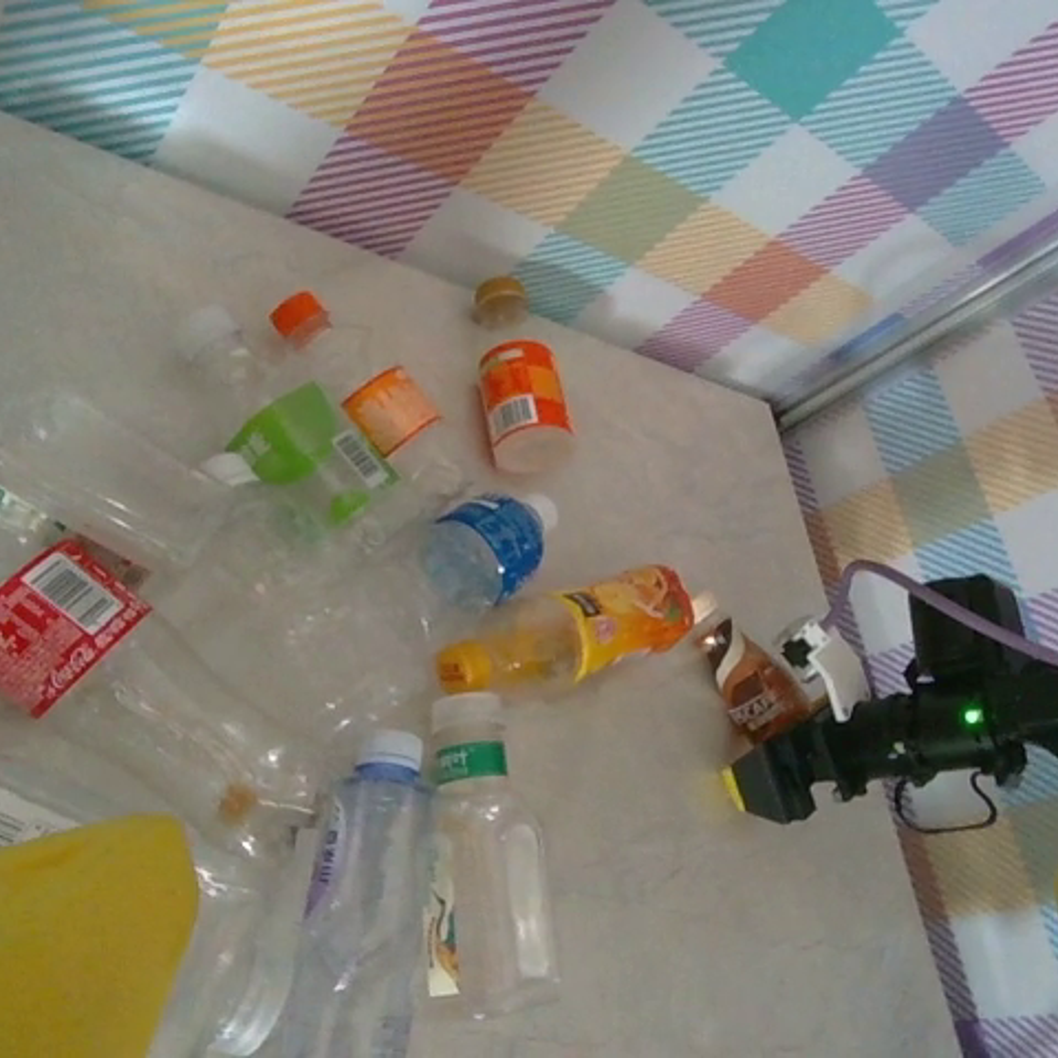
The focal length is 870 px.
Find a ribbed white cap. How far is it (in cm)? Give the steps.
Location: (389, 748)
Opposite edges: (363, 747), (422, 751)
Span in the image = √((422 - 363)² + (751 - 747)²) = 59 px
Actual span ≈ 3.0 cm
Distance = focal length · actual span / span in the image = 870 · 3.0 / 59 = 44.2 cm
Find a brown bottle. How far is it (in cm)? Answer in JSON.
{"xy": [765, 704], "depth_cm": 68.4}
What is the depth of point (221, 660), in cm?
43.4
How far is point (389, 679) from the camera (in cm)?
44.0
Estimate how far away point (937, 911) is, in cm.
83.5
